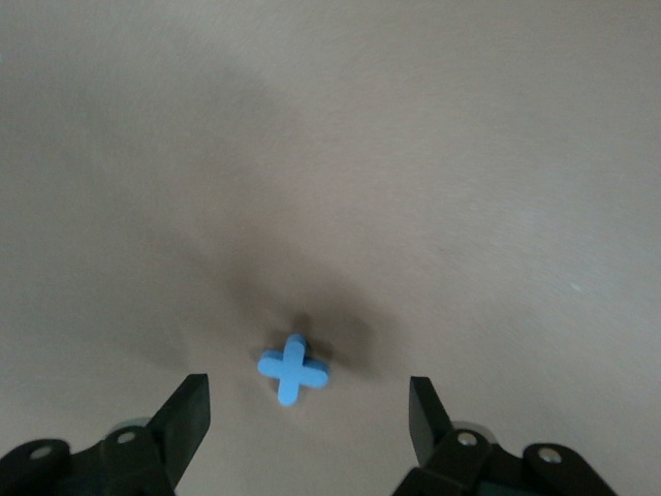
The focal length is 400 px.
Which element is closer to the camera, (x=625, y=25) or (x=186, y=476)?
(x=625, y=25)

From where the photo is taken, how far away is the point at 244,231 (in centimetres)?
16.0

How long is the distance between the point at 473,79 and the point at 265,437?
0.564 feet

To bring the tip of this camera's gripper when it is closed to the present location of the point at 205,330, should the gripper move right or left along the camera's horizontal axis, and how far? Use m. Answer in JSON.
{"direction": "left", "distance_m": 0.044}

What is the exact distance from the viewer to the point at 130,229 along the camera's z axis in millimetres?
159

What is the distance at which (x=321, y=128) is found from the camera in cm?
15.2

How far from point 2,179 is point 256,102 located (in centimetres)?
10.3

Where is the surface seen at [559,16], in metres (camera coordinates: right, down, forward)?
(0.082, -0.086, 0.144)

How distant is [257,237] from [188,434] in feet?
0.245

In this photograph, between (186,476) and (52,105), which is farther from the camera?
(186,476)

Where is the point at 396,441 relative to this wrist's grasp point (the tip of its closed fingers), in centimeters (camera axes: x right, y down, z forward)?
(3.8, 2.3, 1.6)

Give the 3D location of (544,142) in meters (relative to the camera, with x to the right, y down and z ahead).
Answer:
(0.082, -0.043, 0.154)

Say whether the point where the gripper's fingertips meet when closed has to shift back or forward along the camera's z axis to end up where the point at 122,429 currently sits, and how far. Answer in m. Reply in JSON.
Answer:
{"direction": "back", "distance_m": 0.054}

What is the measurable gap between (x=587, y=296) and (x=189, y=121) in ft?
0.577

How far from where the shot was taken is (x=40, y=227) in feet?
0.518

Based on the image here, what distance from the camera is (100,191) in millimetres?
156

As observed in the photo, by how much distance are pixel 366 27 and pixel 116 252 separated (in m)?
0.130

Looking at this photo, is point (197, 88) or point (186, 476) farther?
point (186, 476)

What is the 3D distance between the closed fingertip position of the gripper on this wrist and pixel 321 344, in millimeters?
24

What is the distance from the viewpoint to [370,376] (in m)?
0.173

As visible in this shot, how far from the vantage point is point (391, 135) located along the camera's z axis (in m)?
0.153

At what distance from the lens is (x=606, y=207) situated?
0.524 feet

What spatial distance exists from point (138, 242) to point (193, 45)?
7.8 centimetres

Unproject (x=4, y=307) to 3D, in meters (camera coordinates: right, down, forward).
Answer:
(-0.136, 0.023, 0.164)

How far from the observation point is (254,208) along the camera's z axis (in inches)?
6.21
